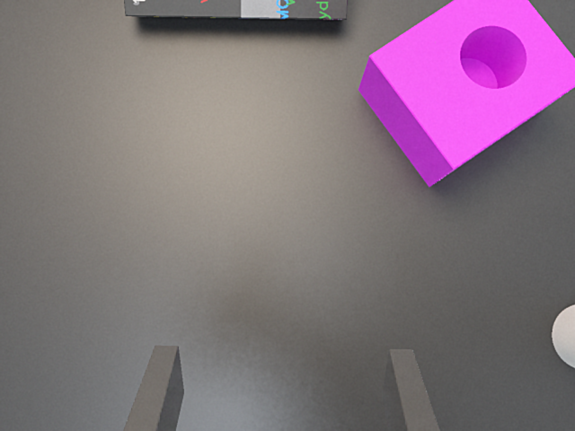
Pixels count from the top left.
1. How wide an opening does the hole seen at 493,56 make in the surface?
About 30 mm.
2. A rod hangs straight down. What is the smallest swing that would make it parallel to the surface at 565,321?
About 0 deg.
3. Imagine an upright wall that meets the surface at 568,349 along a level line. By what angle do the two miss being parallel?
About 0 deg.
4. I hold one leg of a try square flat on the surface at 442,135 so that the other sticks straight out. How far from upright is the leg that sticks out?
About 0 deg.
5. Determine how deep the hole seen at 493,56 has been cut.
About 34 mm.
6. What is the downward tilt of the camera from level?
About 82 deg.
